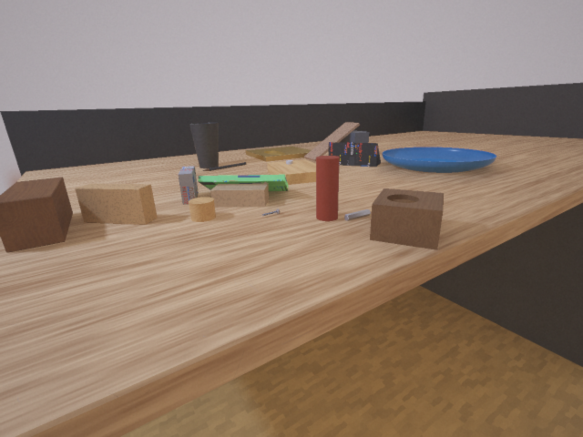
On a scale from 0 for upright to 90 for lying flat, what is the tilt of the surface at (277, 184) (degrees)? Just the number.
61
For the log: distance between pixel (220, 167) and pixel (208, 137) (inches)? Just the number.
3.1
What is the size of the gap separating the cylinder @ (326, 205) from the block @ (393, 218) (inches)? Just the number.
2.1
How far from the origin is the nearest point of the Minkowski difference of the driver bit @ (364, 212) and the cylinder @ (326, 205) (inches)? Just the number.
0.3
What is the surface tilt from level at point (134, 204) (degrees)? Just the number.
90
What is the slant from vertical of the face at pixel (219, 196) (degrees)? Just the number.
0
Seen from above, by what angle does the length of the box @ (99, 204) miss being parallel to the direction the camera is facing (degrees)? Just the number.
80
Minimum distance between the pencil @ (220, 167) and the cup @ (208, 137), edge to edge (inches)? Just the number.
1.0
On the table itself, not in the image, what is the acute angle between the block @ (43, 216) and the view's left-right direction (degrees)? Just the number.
60
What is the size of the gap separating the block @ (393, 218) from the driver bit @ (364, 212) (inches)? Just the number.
0.7
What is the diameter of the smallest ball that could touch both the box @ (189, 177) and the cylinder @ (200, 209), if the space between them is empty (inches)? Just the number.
2.3
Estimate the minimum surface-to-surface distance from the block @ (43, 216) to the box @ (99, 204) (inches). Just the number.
0.6
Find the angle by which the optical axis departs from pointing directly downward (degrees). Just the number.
70
